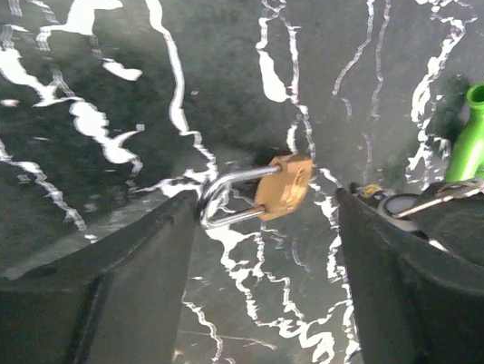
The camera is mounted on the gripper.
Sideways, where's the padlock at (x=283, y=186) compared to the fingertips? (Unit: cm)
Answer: right 0.8 centimeters
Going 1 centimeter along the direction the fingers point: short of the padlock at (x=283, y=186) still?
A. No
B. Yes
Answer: B
